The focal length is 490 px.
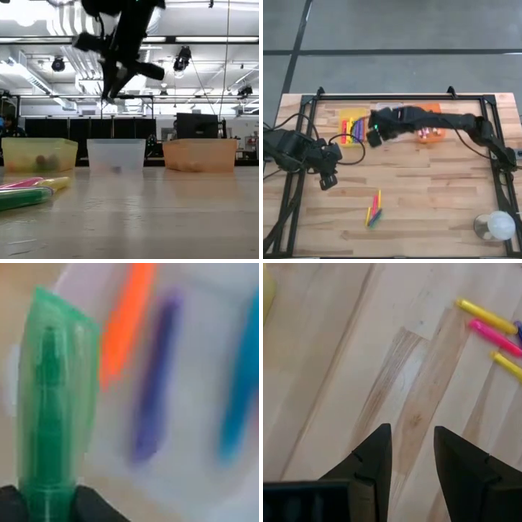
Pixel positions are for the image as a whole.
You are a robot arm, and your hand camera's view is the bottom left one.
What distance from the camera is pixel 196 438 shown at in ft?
0.845

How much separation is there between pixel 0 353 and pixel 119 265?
0.077 m

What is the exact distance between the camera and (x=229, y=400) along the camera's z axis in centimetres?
26.1

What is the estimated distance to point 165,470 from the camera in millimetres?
254

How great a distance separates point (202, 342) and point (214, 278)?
0.107 feet

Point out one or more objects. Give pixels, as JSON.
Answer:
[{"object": "green marker", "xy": [48, 465]}]

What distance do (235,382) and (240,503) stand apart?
2.31 inches

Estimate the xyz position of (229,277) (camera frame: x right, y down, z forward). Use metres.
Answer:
(0.047, -0.057, 0.269)

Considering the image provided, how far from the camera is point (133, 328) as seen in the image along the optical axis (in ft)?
0.845

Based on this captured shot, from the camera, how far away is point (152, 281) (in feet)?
0.873

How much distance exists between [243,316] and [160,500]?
0.328 ft

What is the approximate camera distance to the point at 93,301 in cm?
26.3

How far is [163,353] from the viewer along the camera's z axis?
0.257m

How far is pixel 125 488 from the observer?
25.1 cm

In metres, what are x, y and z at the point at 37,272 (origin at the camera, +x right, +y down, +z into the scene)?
(-0.049, -0.064, 0.263)
